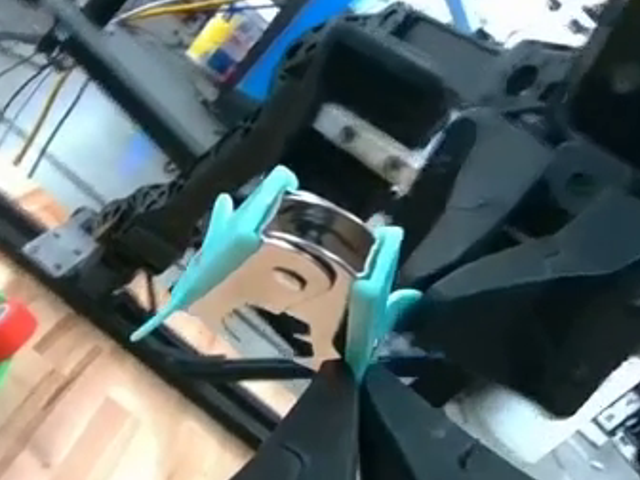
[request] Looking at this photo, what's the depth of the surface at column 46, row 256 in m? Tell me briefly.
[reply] Somewhere near 0.691 m.
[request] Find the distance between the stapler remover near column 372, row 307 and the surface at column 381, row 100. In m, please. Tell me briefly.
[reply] My estimate is 0.122 m.
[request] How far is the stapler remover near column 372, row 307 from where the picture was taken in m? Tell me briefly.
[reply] Around 0.102 m.
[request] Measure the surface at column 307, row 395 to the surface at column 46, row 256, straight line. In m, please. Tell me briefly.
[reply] Straight line: 0.676 m.
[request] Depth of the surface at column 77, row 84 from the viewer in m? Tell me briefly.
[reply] Around 3.110 m.
